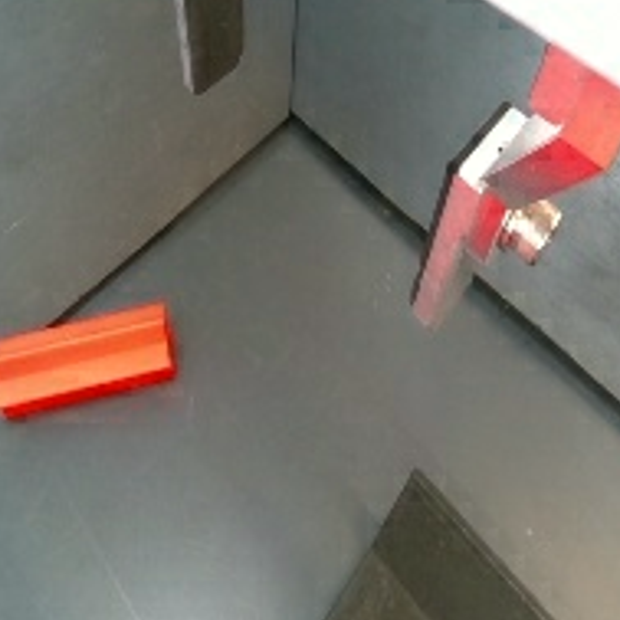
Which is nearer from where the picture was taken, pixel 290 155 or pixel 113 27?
pixel 113 27

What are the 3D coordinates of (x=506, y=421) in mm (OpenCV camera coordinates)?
(115, 49, 311)

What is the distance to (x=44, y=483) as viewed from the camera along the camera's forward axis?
0.28 meters

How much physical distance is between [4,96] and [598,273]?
361mm

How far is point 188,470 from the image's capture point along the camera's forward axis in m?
0.29

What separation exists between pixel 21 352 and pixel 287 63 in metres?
0.25

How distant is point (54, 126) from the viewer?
11.96 inches

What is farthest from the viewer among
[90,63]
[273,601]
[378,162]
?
[378,162]

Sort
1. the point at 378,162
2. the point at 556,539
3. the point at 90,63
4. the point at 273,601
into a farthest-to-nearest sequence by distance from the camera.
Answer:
1. the point at 378,162
2. the point at 90,63
3. the point at 556,539
4. the point at 273,601

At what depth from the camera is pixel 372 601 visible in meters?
0.26

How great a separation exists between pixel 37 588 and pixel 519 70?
1.169 feet

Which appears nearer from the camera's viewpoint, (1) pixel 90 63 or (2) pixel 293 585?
(2) pixel 293 585

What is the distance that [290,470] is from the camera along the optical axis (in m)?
0.29

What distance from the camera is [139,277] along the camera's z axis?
13.40 inches

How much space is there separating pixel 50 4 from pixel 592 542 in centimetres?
38.6

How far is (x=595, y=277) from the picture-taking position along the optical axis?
31.2 centimetres

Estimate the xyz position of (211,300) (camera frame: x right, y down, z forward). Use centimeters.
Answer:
(-6.5, -0.5, 33.6)

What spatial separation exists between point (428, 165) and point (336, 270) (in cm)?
8.4

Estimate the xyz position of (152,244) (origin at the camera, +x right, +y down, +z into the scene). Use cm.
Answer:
(-11.0, -3.4, 35.2)

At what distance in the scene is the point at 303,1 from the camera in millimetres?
394

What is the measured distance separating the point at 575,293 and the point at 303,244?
0.563 ft

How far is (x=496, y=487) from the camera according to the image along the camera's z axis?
11.58 inches

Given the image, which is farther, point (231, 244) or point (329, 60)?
point (329, 60)
